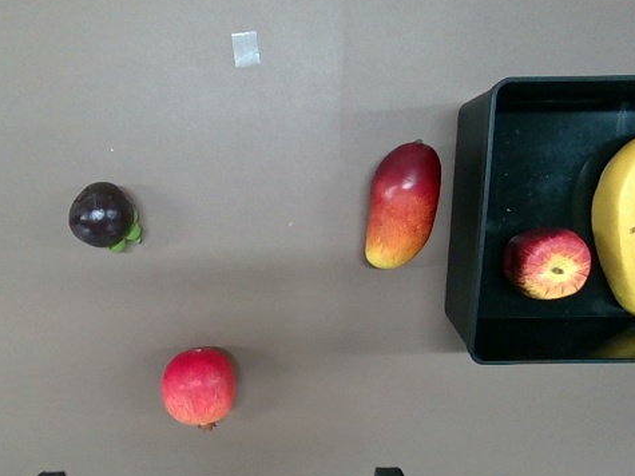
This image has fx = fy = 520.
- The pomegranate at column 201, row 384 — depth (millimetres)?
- Looks like 507 millimetres.
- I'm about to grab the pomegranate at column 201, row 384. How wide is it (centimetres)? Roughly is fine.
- 8 centimetres, roughly.
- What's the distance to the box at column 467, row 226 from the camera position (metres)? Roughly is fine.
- Its depth is about 0.47 metres.
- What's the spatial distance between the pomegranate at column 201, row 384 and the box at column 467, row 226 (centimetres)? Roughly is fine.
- The distance is about 29 centimetres.
